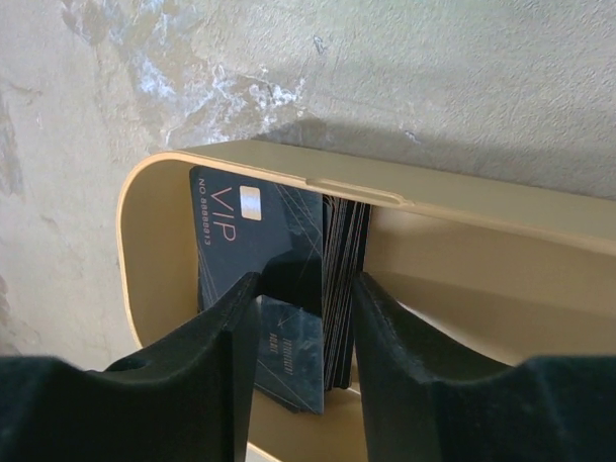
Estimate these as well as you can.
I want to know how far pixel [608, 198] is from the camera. 11.3 cm
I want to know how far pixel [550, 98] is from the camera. 11.3 cm
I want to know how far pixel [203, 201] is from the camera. 14.8 cm
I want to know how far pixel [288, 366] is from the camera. 15.3 cm
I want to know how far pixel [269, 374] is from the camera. 15.9 cm
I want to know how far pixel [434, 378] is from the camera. 6.0 cm
